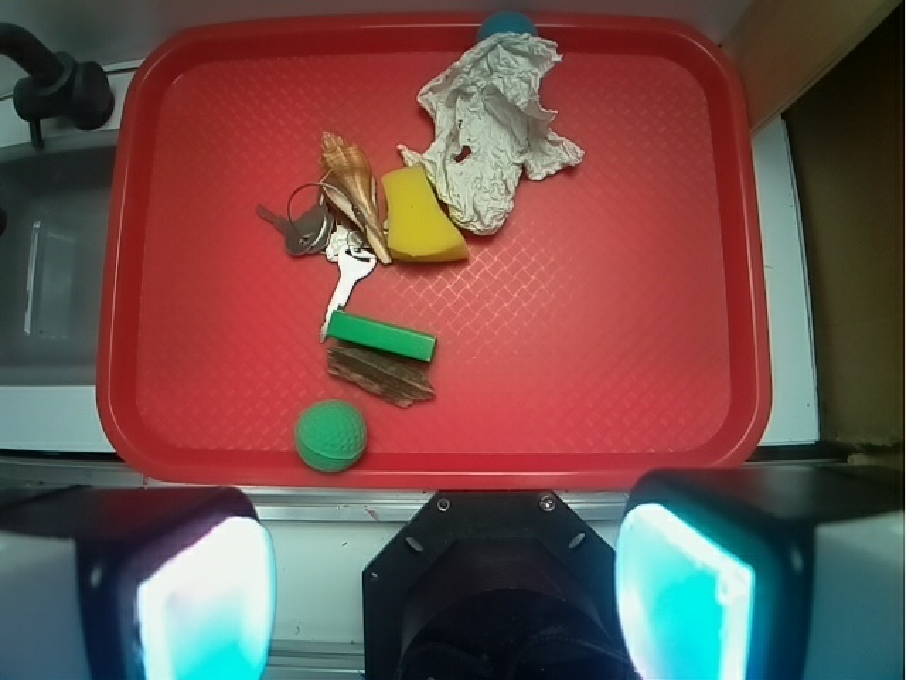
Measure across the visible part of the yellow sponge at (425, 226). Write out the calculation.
Actual size: about 6.5 cm
Edges: (421, 167), (428, 263)
Size in pixels = sqrt((428 - 421)^2 + (263 - 167)^2) = 96 px
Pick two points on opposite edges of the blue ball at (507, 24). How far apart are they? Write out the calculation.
Actual size: about 3.6 cm
Edges: (481, 27), (533, 22)
Size in pixels = sqrt((533 - 481)^2 + (27 - 22)^2) = 52 px
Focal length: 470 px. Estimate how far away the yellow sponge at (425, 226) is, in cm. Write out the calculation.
Distance from the camera = focal length * actual size / size in pixels = 470 * 6.5 / 96 = 31.8 cm
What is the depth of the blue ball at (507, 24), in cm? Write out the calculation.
Distance from the camera = focal length * actual size / size in pixels = 470 * 3.6 / 52 = 32.5 cm
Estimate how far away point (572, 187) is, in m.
0.32
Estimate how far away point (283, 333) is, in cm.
31.4
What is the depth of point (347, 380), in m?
0.31
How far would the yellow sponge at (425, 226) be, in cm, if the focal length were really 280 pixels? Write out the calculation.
Distance from the camera = focal length * actual size / size in pixels = 280 * 6.5 / 96 = 19.0 cm
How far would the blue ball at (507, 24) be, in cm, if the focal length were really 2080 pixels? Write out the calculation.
Distance from the camera = focal length * actual size / size in pixels = 2080 * 3.6 / 52 = 144.0 cm
